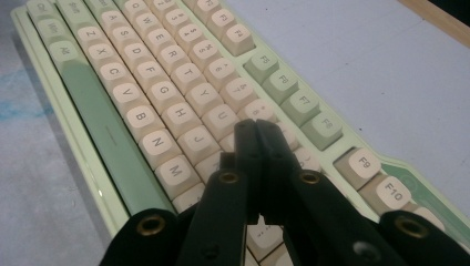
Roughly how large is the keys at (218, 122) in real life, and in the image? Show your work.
Actual span ≈ 1.7 cm
Edges: (210, 129), (233, 112)
Span in the image = √((233 − 210)² + (129 − 112)²) = 29 px
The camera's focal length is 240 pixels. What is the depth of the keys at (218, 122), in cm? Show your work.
Depth = focal length × actual span / span in the image = 240 × 1.7 / 29 = 14.1 cm
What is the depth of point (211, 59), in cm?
15.6
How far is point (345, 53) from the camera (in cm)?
23.2
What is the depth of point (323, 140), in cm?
13.5
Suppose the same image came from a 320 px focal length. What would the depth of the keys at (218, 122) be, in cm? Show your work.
Depth = focal length × actual span / span in the image = 320 × 1.7 / 29 = 18.8 cm
